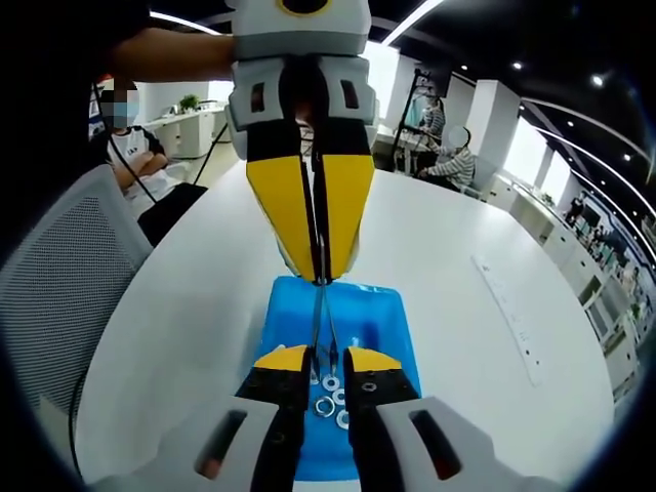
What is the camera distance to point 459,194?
754 millimetres

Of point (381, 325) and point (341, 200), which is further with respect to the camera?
point (381, 325)

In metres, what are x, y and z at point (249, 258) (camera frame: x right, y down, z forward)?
(-0.109, 0.012, 0.280)

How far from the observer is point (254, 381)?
0.068m

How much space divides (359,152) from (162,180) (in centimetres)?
97.4

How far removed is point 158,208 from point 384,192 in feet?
2.625

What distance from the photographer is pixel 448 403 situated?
0.528ft

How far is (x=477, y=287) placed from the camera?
1.039 ft

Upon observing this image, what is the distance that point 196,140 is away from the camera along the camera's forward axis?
8.081 ft

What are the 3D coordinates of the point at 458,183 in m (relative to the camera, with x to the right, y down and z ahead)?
(1.265, -0.650, 1.786)

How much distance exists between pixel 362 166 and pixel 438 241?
0.393 m

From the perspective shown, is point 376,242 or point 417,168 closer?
point 376,242

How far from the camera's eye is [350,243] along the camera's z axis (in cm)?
7.7

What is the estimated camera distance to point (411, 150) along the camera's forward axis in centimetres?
195.9

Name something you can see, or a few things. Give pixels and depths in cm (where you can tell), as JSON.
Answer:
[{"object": "thin metal tweezers", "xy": [330, 326]}, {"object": "container", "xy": [363, 308], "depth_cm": 21.8}, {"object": "mesh chair", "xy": [72, 267]}, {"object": "washers", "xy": [338, 396], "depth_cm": 16.1}]

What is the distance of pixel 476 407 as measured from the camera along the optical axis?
15.3 centimetres

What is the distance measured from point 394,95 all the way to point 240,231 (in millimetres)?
4256

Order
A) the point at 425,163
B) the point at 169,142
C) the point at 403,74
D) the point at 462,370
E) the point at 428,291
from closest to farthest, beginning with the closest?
the point at 462,370
the point at 428,291
the point at 425,163
the point at 169,142
the point at 403,74
